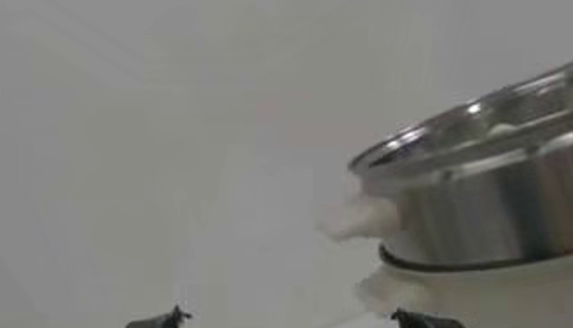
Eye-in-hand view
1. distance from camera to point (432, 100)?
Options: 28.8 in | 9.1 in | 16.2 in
28.8 in
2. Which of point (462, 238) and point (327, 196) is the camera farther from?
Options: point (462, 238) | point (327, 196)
point (327, 196)
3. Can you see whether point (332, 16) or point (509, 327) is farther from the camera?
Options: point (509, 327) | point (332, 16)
point (332, 16)
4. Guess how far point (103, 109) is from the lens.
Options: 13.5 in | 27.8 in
27.8 in
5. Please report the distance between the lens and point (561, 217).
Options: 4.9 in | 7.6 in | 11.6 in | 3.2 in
11.6 in
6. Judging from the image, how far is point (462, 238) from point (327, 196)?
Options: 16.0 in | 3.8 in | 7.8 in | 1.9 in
16.0 in
